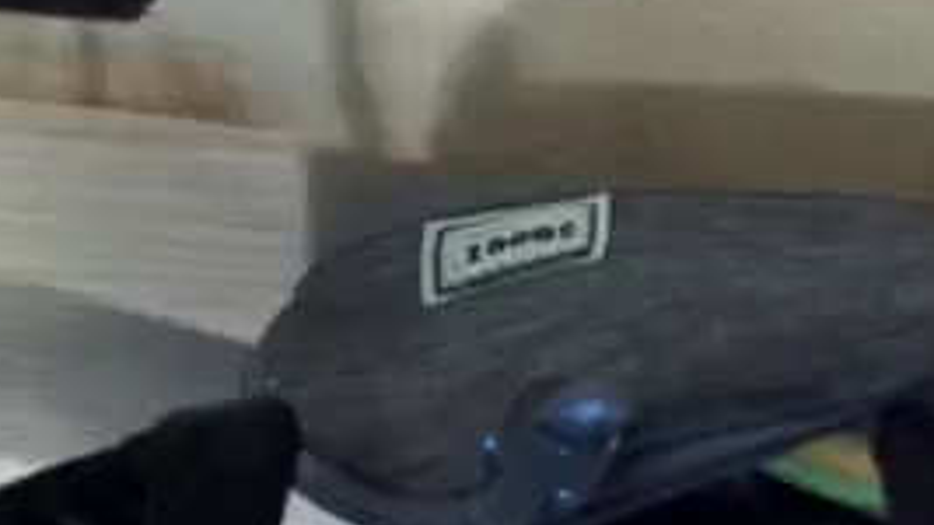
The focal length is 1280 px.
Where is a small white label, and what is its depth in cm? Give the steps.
Pixel: (494, 246)
Edges: (425, 264), (607, 231)
Size in the image = √((607 − 425)² + (264 − 231)²) = 185 px
Actual size ≈ 3.6 cm
Depth = focal length × actual size ÷ size in the image = 1280 × 3.6 ÷ 185 = 24.9 cm
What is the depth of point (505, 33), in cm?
26.8
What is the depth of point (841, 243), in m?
0.229
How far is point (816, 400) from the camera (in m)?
0.209
